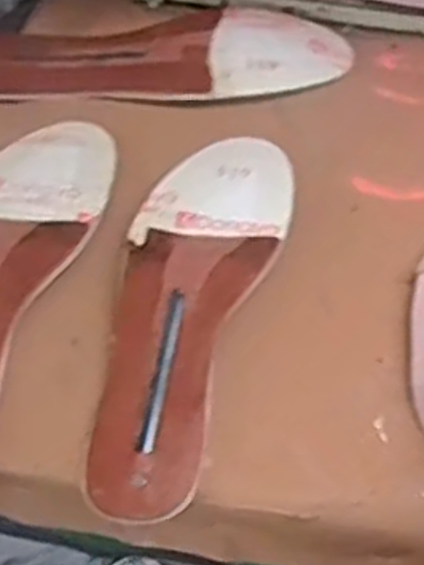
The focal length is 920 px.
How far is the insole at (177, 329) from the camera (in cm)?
45.5
